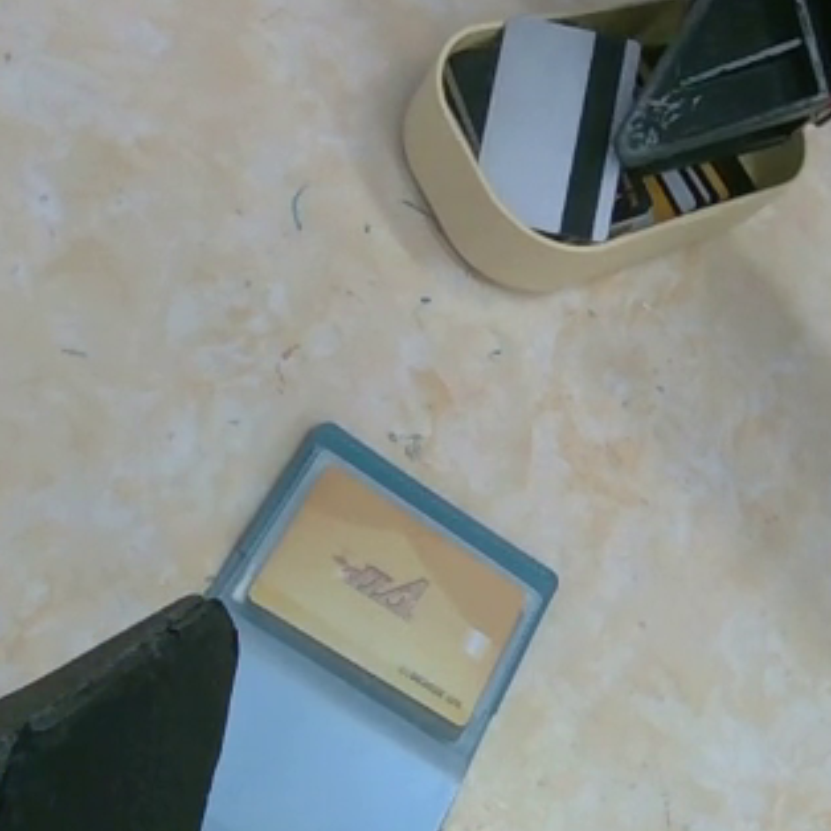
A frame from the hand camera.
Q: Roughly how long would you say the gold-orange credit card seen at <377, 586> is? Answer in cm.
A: 8.6
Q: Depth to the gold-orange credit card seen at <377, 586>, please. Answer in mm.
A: 384
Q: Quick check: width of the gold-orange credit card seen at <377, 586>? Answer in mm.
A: 54
